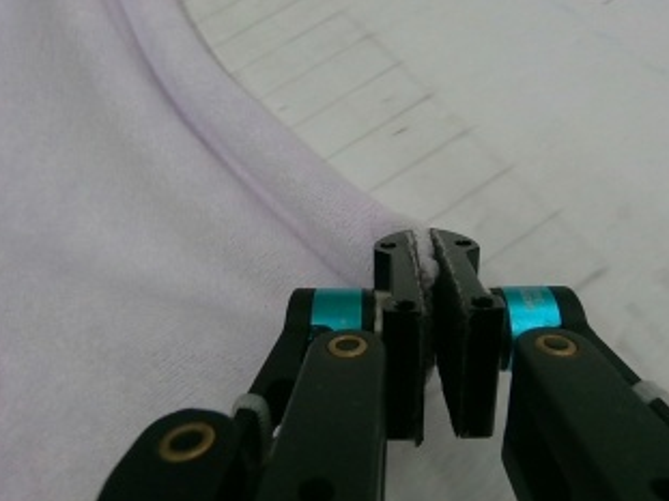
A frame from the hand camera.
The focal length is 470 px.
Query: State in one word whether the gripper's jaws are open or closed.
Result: Closed
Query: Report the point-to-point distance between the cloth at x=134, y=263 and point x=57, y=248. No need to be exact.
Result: 3cm
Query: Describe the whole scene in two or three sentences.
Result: A black two-fingered gripper with shiny teal bands pinches the edge of a pale lilac fabric. The fabric covers the left side of the view, and a whitish surface marked with a row of short dark lines lies to the right.
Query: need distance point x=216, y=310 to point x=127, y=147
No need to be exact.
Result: 8cm
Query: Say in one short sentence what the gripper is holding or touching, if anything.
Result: The gripper is pinching the edge of a pale lilac fabric.
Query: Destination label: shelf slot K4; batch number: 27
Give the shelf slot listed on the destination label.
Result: Shelf slot K4
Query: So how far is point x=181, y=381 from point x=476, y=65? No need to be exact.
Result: 13cm
